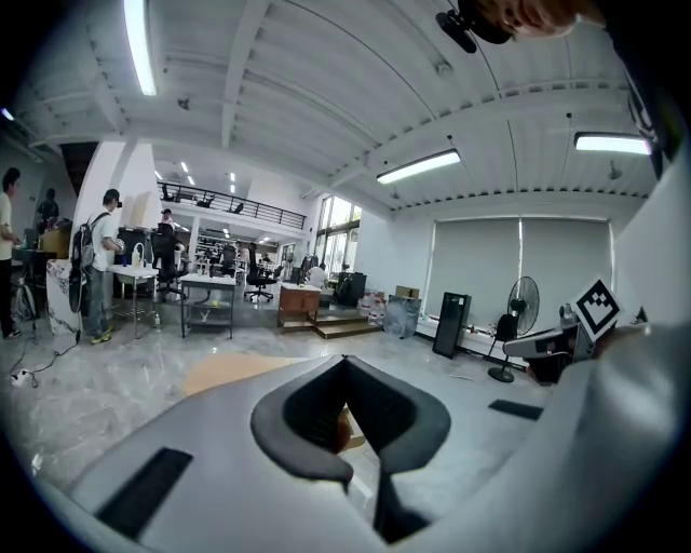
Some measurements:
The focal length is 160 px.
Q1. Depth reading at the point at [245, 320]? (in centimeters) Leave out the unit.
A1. 241

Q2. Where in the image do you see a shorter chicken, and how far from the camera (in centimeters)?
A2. Can't see any shorter chicken

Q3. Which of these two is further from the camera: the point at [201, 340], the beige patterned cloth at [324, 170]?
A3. Can't see any beige patterned cloth

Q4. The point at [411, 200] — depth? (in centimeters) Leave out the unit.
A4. 334

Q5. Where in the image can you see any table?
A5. [227, 372]

